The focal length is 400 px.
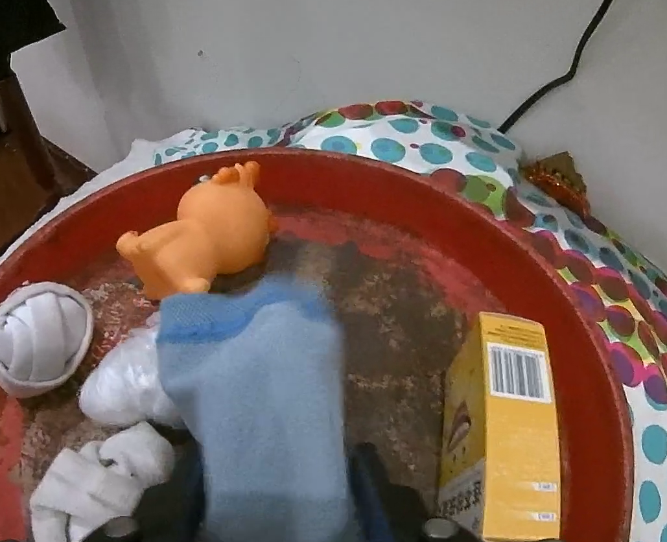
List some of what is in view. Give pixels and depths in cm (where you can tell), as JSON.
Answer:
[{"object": "worn red tray", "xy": [585, 351], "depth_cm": 16.1}, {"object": "orange toy", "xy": [209, 241], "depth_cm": 17.5}, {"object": "black cable", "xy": [585, 40]}, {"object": "loose white sock", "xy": [98, 481], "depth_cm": 9.9}, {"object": "yellow box", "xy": [507, 429], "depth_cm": 11.3}, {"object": "rolled white sock", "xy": [37, 345], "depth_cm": 13.0}]

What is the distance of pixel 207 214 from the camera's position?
177 mm

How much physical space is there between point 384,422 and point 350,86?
374 mm

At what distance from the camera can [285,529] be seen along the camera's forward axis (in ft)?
0.288

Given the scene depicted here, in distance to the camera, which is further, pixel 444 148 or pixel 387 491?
pixel 444 148

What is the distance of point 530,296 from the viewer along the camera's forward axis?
0.639 ft

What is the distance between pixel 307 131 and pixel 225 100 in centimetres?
30.5

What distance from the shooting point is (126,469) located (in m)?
0.109

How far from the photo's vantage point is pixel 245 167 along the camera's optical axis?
195 mm

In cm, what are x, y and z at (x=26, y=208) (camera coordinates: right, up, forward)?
(-114.9, 29.6, 116.1)

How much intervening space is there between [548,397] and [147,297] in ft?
0.633

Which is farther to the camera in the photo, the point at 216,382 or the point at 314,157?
the point at 314,157

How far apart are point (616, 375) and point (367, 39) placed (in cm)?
37.0

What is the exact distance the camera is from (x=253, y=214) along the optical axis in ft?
0.620

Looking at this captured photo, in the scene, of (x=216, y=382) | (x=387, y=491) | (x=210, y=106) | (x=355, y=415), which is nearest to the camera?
(x=387, y=491)

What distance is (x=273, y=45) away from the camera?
43.8 centimetres

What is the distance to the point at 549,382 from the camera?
0.125 meters

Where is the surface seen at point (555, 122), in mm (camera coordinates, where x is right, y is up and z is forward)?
(198, 137, 293)
